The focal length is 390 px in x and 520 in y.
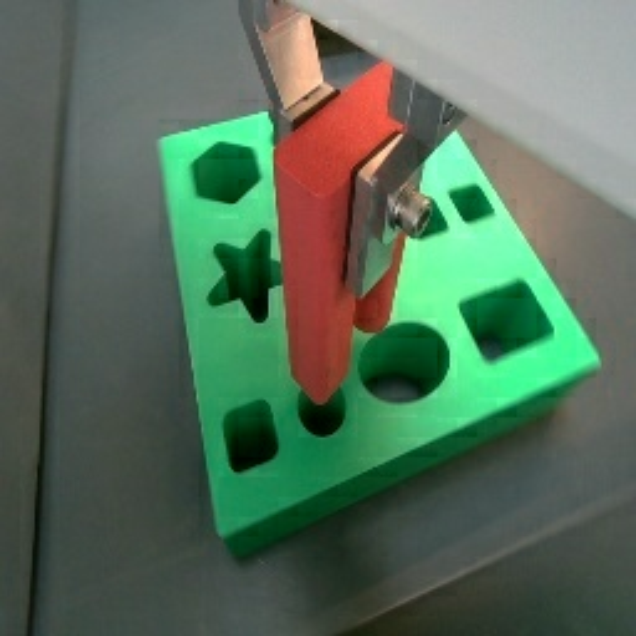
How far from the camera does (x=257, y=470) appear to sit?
7.73 inches

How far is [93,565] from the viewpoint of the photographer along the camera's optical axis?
22.0 cm

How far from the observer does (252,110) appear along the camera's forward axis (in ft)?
1.31

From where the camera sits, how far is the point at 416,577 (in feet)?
0.73

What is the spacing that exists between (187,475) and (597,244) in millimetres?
362

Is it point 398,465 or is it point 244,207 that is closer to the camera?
point 398,465

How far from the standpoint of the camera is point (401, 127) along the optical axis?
121mm

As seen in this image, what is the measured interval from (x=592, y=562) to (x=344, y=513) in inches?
5.85

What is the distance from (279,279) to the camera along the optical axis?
26.2 cm

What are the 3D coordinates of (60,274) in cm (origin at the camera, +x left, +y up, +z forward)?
(19.7, 2.7, 30.5)

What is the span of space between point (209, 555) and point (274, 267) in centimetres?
13.7

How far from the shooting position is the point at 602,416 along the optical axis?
10.59 inches

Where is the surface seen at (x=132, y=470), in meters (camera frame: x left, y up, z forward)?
(0.112, -0.071, 0.243)

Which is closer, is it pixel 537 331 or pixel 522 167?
pixel 537 331

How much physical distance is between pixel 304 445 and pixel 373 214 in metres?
0.12

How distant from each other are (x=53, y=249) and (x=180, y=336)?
0.13 m

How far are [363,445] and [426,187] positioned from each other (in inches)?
6.26

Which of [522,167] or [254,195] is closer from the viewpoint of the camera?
[254,195]

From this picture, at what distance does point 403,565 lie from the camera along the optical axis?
0.23 m

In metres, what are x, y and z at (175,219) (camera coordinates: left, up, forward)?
(0.092, 0.052, 0.264)

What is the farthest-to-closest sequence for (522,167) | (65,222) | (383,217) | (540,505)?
(522,167) → (65,222) → (540,505) → (383,217)

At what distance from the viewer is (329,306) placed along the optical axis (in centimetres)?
13.8

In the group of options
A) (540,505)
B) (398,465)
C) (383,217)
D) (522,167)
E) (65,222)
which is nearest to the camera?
(383,217)
